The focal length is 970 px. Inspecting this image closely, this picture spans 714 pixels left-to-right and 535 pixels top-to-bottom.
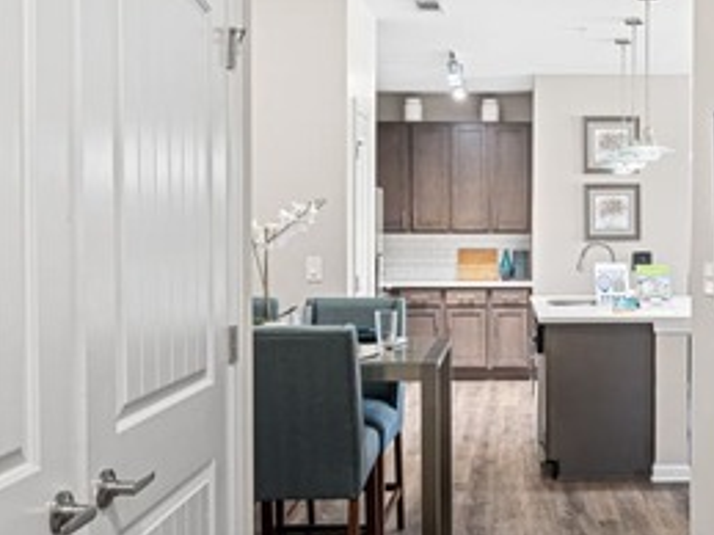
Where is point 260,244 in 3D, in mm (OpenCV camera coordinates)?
(-403, -106, 4190)

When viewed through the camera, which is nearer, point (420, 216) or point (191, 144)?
point (191, 144)

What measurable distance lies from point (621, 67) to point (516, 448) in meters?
3.35

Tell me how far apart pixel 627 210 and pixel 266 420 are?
5745 mm

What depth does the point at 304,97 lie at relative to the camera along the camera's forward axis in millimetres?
4789

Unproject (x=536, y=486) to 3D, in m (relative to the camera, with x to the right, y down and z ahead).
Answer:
(0.92, 1.11, 5.00)

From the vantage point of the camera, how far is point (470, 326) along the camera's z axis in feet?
27.8

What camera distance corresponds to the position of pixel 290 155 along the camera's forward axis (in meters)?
4.82

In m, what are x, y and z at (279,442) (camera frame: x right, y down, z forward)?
(-0.23, 0.53, 3.05)

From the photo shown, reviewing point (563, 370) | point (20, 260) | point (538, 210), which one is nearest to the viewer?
point (20, 260)

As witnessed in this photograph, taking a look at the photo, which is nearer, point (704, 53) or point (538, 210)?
point (704, 53)

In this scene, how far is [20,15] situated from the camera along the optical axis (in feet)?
4.35

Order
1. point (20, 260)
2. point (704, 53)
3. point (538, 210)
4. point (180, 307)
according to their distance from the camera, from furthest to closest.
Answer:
1. point (538, 210)
2. point (704, 53)
3. point (180, 307)
4. point (20, 260)

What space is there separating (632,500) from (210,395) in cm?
314

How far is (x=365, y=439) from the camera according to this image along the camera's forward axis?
10.6 feet

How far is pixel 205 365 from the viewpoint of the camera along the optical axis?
2.16 meters

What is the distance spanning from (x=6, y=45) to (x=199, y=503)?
1.20 metres

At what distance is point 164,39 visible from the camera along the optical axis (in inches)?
72.9

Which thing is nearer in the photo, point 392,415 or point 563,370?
point 392,415

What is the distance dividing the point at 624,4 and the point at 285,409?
3.55 metres

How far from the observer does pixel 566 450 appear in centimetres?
507

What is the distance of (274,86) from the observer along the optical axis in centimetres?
482

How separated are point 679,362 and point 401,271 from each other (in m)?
4.17
